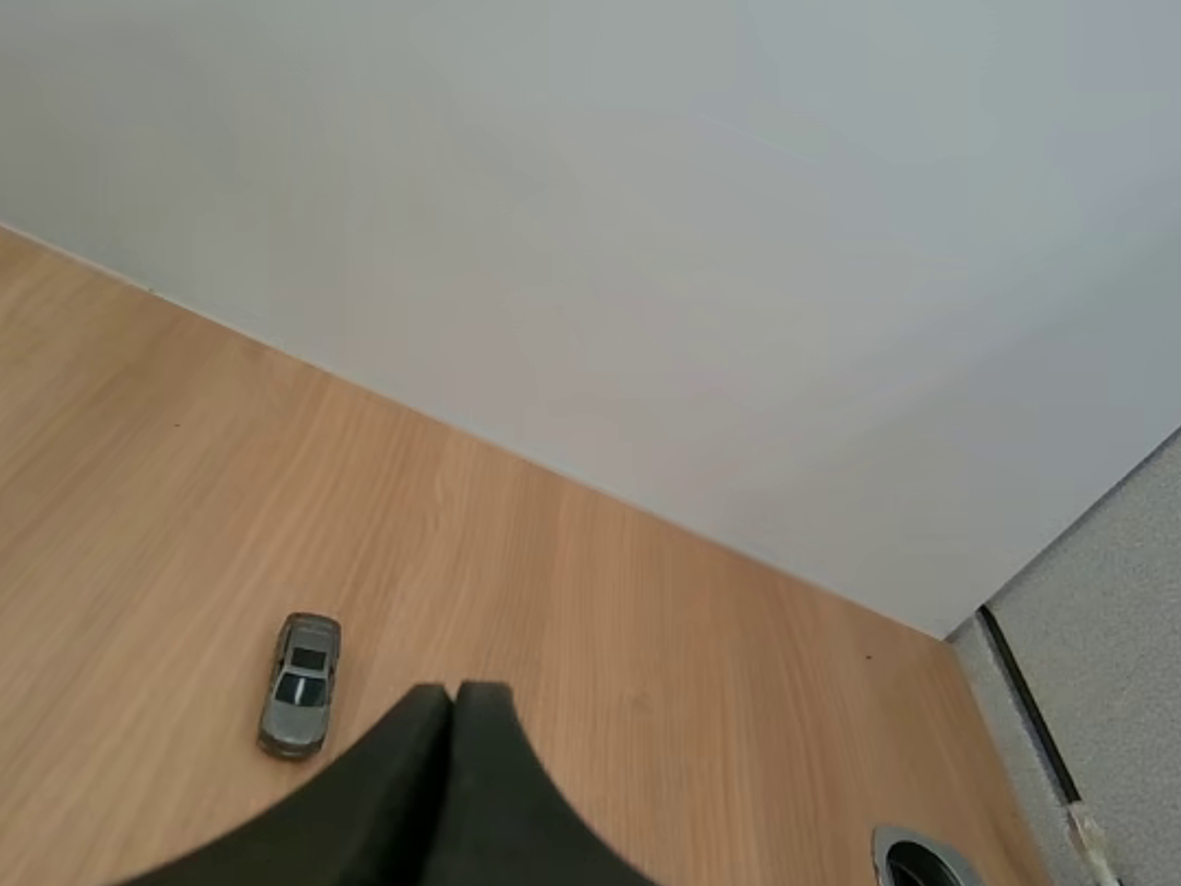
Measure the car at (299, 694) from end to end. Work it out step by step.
Physical size ≈ 6.3 cm
Endpoints: (287, 758), (316, 615)
Size in the image = √((316 - 287)² + (758 - 615)²) = 146 px
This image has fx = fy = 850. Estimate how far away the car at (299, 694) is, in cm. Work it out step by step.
Distance = focal length · physical size / size in the image = 850 · 6.3 / 146 = 36.7 cm
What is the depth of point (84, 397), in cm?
43.3
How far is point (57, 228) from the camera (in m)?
0.499
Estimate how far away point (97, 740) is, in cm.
31.3
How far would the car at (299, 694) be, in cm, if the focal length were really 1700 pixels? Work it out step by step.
Distance = focal length · physical size / size in the image = 1700 · 6.3 / 146 = 73.4 cm
